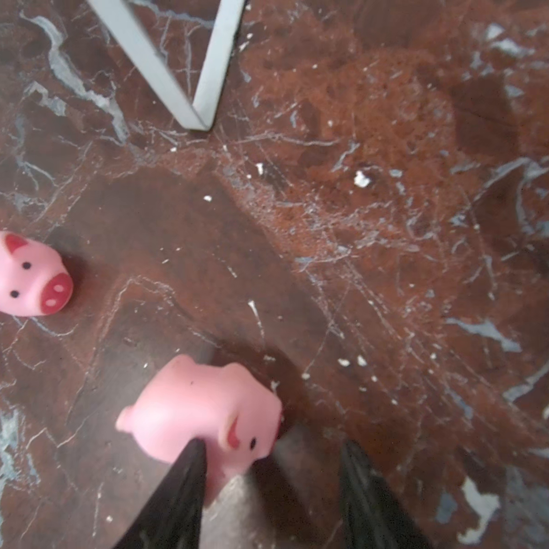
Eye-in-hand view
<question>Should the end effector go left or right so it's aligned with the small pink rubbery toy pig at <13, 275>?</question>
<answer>left</answer>
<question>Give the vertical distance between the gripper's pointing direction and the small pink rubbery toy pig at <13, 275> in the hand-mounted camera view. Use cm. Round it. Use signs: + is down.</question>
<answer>-3</answer>
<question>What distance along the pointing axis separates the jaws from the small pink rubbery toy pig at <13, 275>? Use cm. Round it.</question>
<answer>5</answer>
